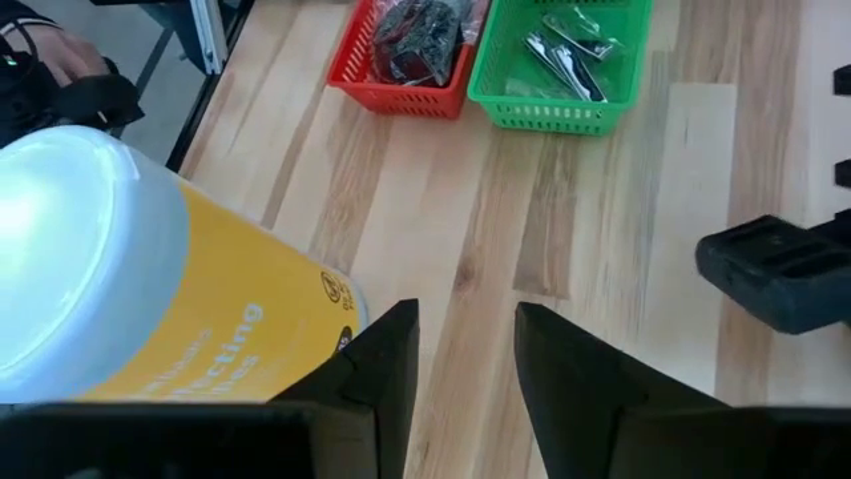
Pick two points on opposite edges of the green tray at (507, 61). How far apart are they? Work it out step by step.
Actual size: about 11.4 cm
Edges: (477, 55), (642, 69)
Apparent size = sqrt((642 - 477)^2 + (69 - 55)^2) = 166 px
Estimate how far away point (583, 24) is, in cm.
36.0
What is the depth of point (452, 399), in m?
0.30
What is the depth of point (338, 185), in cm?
39.0
